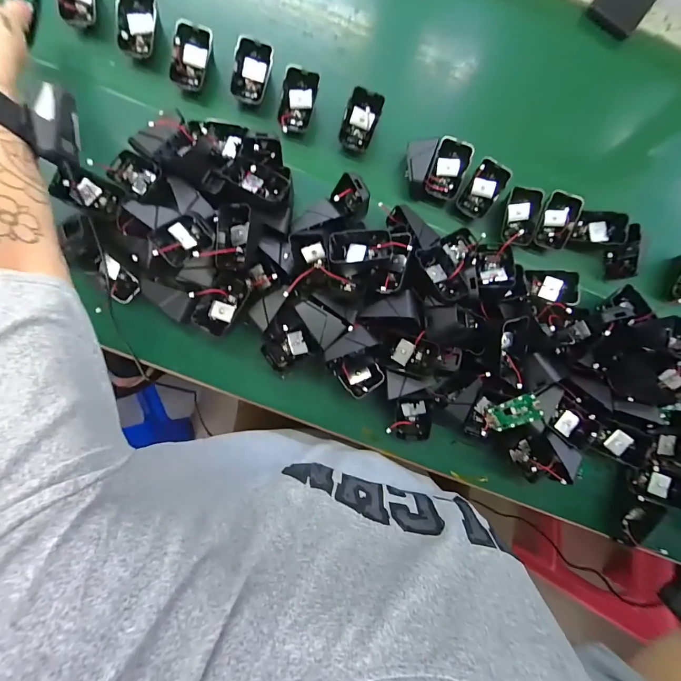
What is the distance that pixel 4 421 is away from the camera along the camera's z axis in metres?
0.193

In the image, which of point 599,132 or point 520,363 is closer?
point 520,363

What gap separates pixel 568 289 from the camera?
17.91 inches

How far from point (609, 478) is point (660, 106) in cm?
64.2

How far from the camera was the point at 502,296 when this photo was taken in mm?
438

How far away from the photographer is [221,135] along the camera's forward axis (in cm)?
45.2

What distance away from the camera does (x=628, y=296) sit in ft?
1.559

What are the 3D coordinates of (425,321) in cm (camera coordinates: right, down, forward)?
(9.8, -2.2, 42.3)

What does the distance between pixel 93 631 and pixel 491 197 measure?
53.8cm

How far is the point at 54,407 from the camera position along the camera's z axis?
208 mm

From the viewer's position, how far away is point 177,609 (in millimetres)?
170

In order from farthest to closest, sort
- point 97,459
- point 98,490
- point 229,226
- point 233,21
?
point 233,21, point 229,226, point 97,459, point 98,490

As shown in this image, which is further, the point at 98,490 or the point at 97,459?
the point at 97,459

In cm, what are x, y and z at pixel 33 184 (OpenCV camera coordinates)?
(-26.1, -13.3, 31.1)

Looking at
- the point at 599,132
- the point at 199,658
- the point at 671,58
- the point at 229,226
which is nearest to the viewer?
the point at 199,658

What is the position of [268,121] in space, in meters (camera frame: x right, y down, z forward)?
(-0.096, -0.291, 0.487)

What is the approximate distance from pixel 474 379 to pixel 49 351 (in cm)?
40.7

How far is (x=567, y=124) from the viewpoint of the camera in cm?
78.5

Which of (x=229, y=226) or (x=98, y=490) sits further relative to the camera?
(x=229, y=226)

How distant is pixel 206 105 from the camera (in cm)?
48.0

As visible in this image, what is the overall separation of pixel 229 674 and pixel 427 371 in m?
0.330

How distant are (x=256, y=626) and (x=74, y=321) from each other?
23.5 cm

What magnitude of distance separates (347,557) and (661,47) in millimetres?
851
